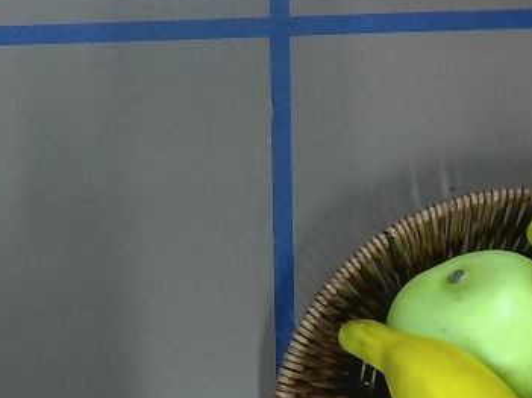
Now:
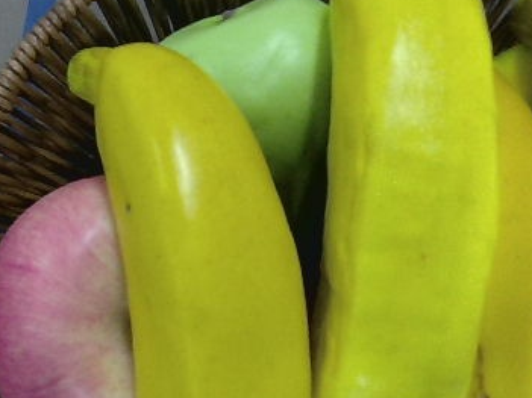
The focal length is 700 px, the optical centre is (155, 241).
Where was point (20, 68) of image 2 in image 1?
[304, 340]
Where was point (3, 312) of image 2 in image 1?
out of view
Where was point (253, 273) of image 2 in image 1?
out of view
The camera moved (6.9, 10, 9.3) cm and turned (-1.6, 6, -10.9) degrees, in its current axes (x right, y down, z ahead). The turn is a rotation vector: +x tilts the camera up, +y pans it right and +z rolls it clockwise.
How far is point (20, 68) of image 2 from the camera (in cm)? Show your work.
Match in image 1: (304, 340)
Lens distortion: small
Without the rotation = (304, 340) rotated by (1.6, -6, 10.9) degrees = (210, 338)
Parallax in y = 338 - 68 = 270 px
Pixels from centre = 338 - 241 = 97 px
Depth = (focal length · move down - pixels from centre · move ahead) / parallax = (700 · 10 - 97 · 9.3) / 270 = (7000 - 902.1) / 270 = 6097.9 / 270 = 22.6 cm
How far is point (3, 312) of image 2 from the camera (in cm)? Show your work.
Match in image 1: out of view, so can't triangulate
Estimated depth ≈ 18.9 cm
